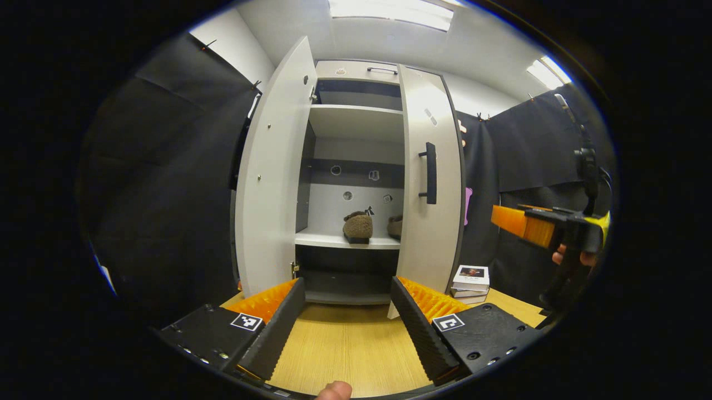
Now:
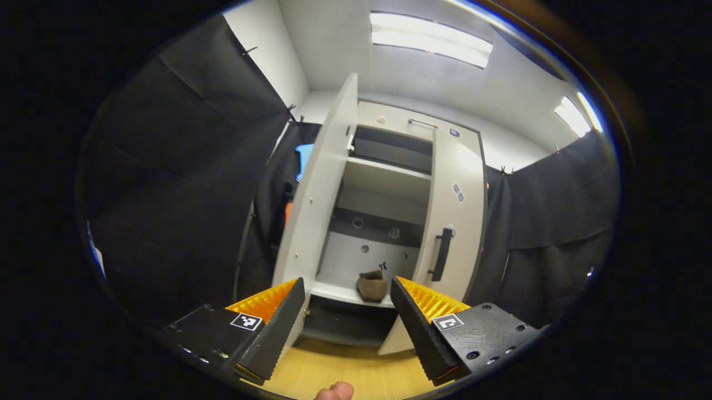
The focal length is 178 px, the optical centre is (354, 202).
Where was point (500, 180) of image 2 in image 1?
[478, 125]
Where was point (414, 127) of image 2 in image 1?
[375, 73]
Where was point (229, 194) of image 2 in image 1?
[210, 172]
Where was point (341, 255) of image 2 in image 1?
[324, 205]
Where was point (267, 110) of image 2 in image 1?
[234, 90]
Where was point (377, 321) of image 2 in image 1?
[373, 271]
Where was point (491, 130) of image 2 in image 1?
[465, 83]
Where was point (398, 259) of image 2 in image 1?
[383, 202]
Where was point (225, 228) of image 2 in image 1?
[212, 206]
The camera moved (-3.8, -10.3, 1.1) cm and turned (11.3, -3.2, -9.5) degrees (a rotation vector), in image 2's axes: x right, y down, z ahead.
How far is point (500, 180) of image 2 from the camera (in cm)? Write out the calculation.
In image 1: (478, 125)
Lens distortion: too large to triangulate
Estimated depth ~ 99.8 cm
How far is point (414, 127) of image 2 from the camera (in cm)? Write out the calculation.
In image 1: (375, 73)
Lens distortion: too large to triangulate
Estimated depth ~ 54.6 cm
